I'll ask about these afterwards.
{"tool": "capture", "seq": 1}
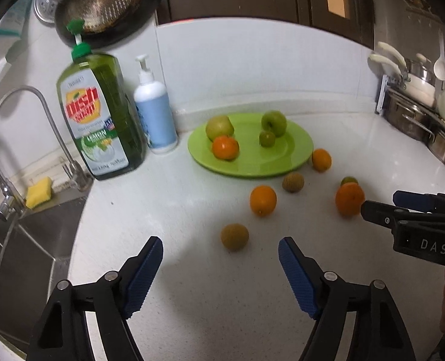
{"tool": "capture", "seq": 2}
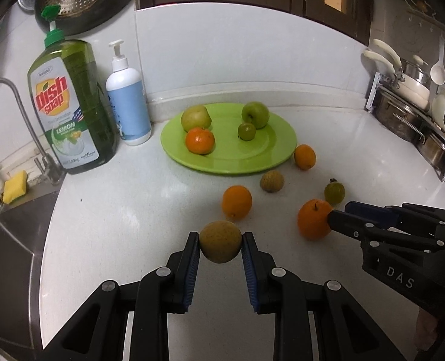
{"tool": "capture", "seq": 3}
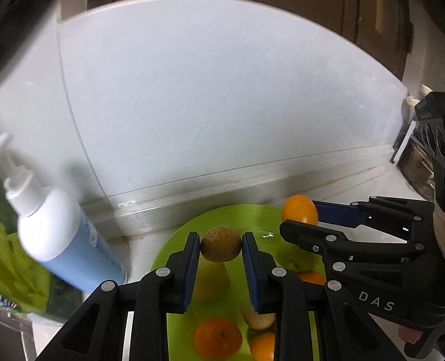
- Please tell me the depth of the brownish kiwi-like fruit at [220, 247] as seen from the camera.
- Roughly 11.1 cm.
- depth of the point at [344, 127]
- Roughly 25.0 cm.
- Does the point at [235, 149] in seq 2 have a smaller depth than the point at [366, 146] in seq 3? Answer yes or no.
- Yes.
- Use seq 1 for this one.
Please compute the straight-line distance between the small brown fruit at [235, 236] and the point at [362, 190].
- Roughly 16.4 cm.
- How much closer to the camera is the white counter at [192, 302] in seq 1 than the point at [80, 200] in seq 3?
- 2.4 cm.
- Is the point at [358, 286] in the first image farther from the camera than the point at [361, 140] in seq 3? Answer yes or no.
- No.
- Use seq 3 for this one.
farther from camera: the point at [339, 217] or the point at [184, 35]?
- The point at [339, 217].
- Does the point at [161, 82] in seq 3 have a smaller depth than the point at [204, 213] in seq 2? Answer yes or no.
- Yes.
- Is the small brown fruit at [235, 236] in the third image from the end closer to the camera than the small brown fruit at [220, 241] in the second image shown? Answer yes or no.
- No.
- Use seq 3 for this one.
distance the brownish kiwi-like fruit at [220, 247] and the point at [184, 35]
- Roughly 15.6 cm.
